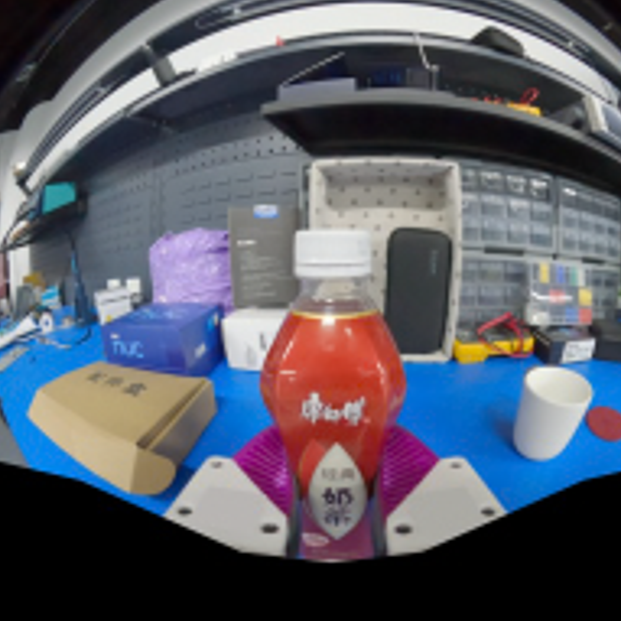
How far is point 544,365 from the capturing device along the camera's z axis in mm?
383

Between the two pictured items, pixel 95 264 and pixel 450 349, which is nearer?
pixel 450 349

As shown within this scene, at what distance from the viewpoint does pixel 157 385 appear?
0.308m

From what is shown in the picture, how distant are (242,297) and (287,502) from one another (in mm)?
479

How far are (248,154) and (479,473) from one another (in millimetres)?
856

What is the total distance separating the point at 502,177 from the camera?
1.404ft

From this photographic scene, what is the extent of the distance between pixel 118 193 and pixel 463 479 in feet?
4.136

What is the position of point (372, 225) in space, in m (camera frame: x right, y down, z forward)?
(0.114, -0.158, 0.507)

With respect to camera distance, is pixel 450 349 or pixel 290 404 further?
pixel 450 349

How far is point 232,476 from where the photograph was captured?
85mm

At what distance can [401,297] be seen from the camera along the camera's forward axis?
455 mm

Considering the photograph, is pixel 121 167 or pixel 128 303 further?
pixel 121 167

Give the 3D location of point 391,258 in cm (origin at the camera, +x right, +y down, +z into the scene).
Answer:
(13.1, -8.4, 44.1)

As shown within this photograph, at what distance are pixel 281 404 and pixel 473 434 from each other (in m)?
0.288

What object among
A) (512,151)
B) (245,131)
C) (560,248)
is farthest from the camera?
(245,131)

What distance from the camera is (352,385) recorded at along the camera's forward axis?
88 millimetres

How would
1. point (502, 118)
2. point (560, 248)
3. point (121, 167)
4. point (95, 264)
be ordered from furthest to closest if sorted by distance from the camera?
point (95, 264)
point (121, 167)
point (560, 248)
point (502, 118)

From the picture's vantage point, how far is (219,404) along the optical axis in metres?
0.378

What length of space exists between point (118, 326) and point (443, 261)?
0.549m

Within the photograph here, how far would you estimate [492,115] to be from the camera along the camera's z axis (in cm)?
30.2

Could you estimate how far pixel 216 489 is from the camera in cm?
7.7

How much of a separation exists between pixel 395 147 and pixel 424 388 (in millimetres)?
564

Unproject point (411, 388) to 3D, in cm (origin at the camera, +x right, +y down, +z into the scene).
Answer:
(14.8, 11.8, 39.4)
